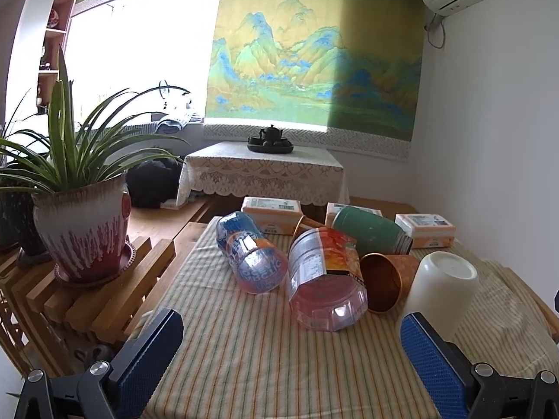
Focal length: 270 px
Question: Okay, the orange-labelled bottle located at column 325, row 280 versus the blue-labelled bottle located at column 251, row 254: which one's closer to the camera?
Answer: The orange-labelled bottle.

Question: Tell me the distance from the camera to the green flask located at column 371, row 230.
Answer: 39.9 cm from the camera.

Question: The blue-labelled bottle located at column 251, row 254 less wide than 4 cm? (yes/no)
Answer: No.

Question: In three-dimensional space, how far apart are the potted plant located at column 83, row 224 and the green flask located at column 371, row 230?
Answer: roughly 40.8 cm

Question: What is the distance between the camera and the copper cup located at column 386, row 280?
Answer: Estimated at 31.8 cm.

